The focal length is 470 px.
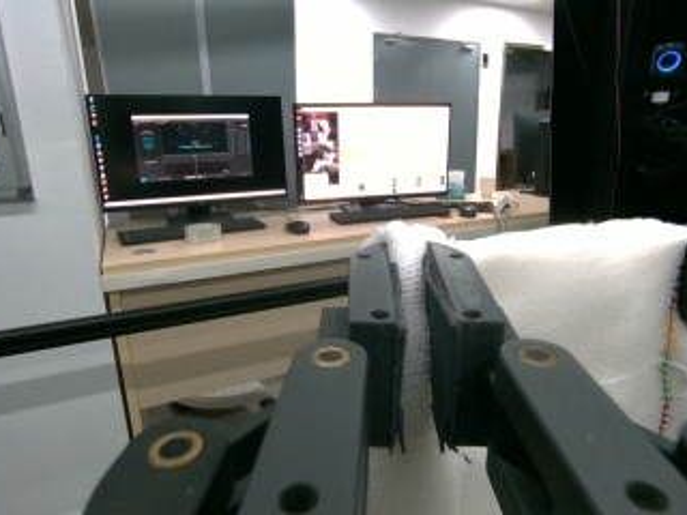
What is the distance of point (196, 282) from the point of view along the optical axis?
47.70 inches

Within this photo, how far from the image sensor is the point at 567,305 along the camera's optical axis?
11.0cm

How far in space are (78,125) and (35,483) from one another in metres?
0.881

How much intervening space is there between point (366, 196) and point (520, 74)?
423.6 cm

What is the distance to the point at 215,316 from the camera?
3.100ft

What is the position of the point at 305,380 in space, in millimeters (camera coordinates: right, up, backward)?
(-5, -17, -64)

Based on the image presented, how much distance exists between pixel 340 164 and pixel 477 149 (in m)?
3.755

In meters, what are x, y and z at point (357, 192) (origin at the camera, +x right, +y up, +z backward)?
(0.054, 0.243, -1.728)

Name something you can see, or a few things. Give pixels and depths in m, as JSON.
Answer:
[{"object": "cloth", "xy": [567, 290], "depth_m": 0.110}]

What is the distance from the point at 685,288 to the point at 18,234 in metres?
1.210

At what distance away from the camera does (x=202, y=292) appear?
48.34 inches

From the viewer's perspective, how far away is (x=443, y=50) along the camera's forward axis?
454.8cm

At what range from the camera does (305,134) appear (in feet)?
5.288

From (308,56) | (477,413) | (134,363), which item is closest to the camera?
(477,413)

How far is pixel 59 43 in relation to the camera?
98.8 centimetres

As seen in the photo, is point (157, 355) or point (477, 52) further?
point (477, 52)

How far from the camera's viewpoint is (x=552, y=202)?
1366 mm
